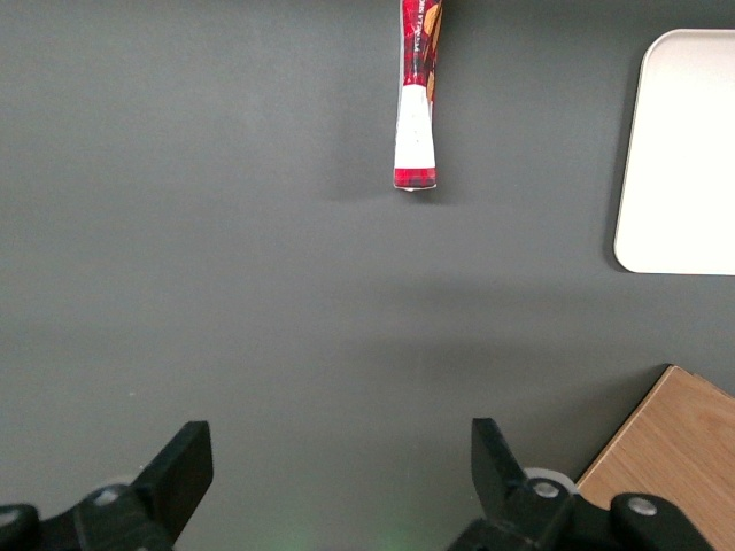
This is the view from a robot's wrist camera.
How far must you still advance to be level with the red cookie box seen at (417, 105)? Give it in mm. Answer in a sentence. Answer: The fingertips would draw even with the red cookie box seen at (417, 105) after a forward move of 268 mm.
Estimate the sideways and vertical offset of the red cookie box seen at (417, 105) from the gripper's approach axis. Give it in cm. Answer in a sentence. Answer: The in-plane displacement from the gripper axis to the red cookie box seen at (417, 105) amounts to 6 cm right and 17 cm up.
